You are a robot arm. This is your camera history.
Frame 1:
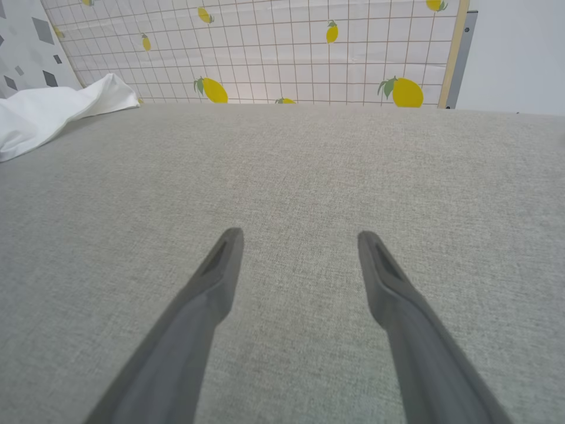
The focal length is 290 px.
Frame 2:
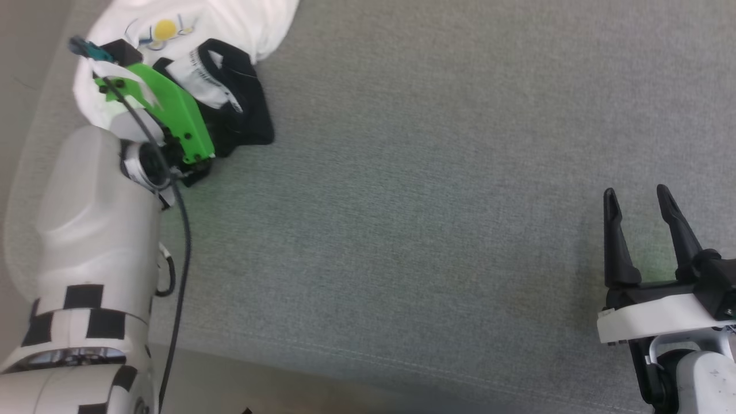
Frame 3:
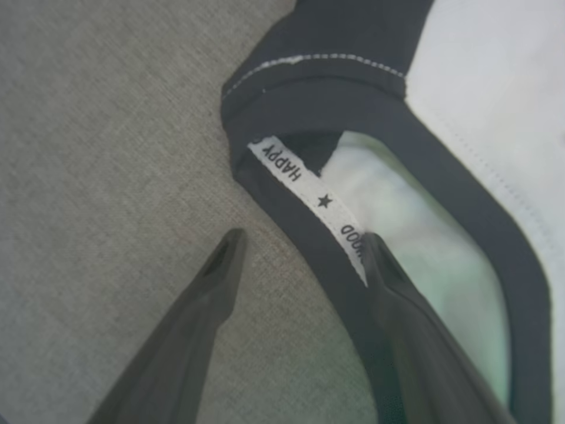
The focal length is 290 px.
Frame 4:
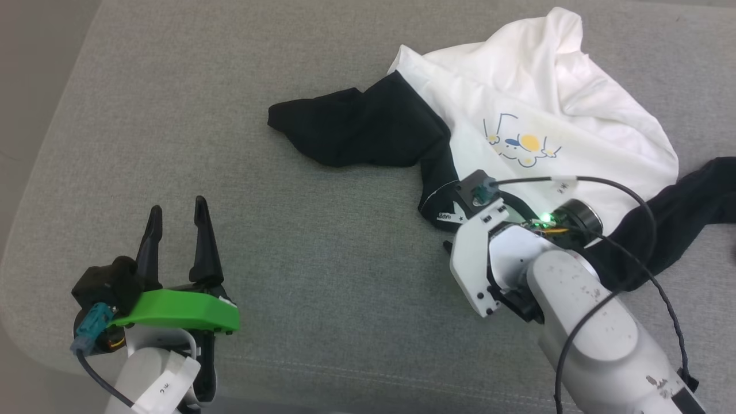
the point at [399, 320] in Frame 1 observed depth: 73 millimeters
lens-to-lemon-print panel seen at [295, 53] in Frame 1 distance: 775 millimeters
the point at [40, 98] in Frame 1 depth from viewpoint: 362 millimeters
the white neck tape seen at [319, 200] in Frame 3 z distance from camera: 96 millimeters
